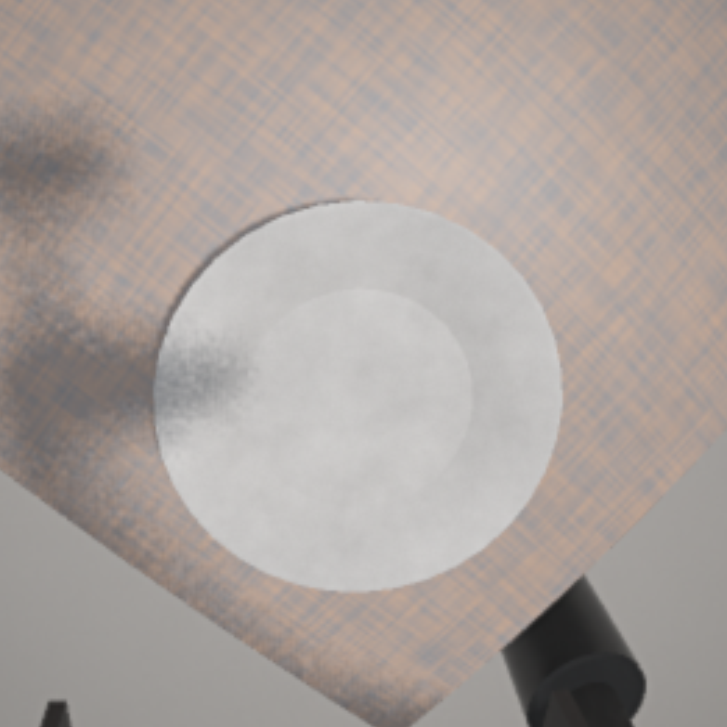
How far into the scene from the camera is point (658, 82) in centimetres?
39.4

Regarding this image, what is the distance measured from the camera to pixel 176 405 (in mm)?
401

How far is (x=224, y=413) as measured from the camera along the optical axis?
1.360ft

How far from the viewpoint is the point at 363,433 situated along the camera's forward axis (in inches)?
16.87

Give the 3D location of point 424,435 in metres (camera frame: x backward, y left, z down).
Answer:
(-0.432, -0.035, 0.041)

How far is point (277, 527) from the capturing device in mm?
431

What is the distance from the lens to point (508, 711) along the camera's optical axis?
1.385 metres

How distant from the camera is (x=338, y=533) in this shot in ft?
1.437

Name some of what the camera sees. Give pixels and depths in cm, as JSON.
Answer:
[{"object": "plate", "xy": [357, 396], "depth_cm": 42.3}]

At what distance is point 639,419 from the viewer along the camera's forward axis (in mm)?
445
